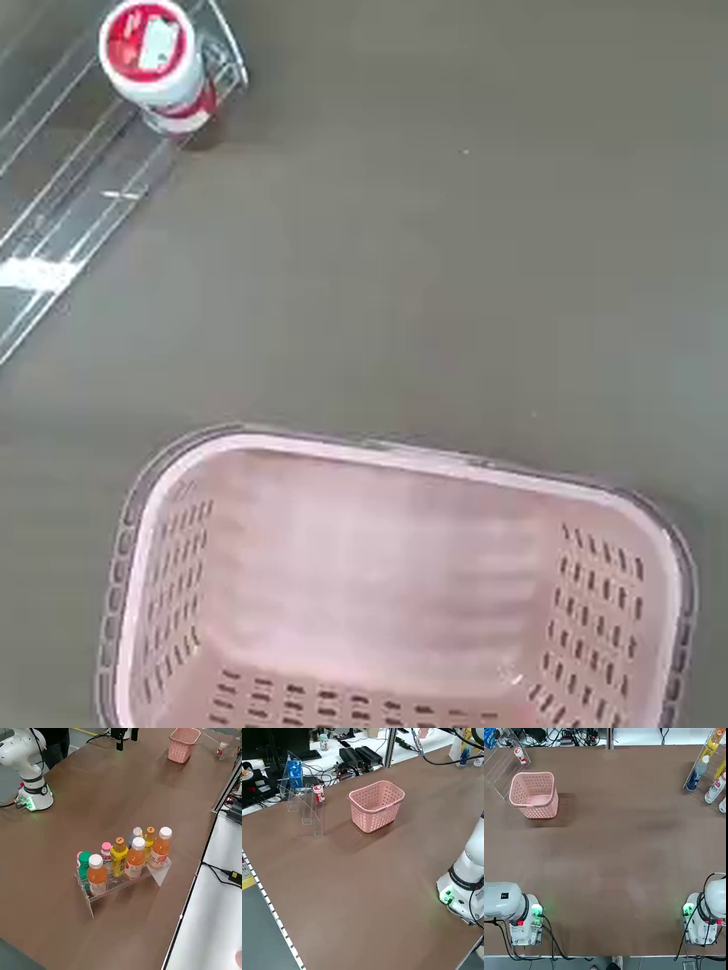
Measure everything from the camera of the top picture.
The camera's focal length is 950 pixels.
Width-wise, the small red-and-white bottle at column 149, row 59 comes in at 2.1 inches.
